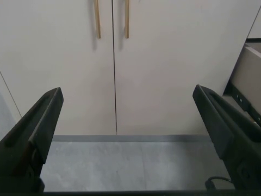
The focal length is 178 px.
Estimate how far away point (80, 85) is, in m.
0.642
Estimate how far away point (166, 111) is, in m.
0.711
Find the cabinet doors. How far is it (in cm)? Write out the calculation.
Location: (159, 65)
Edge pixels: (115, 67), (233, 67)
Size in the image = 233 − 115 = 118 px
Actual size ≈ 39.2 cm
Distance from the camera = focal length × actual size / size in the image = 178 × 39.2 / 118 = 59.1 cm
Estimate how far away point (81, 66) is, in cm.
59.4
